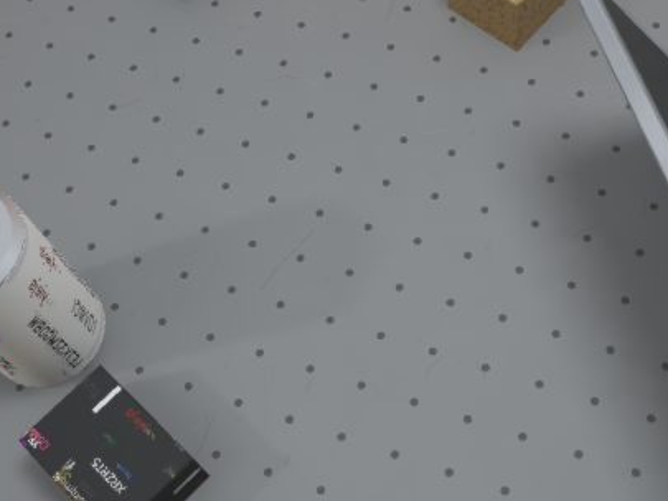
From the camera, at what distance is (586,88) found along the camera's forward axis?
2.141ft

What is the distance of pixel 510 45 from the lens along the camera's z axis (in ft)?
2.19

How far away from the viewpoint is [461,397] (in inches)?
22.91

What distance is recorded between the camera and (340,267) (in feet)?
2.05

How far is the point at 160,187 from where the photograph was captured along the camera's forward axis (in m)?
0.67

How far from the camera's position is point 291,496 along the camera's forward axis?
57.3 centimetres

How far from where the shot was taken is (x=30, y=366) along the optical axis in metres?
0.59

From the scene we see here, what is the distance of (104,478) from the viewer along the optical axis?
55.6 cm
